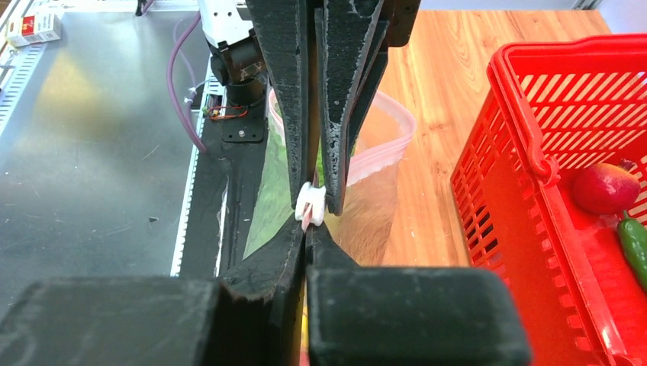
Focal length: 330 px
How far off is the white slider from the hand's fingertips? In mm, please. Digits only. 26
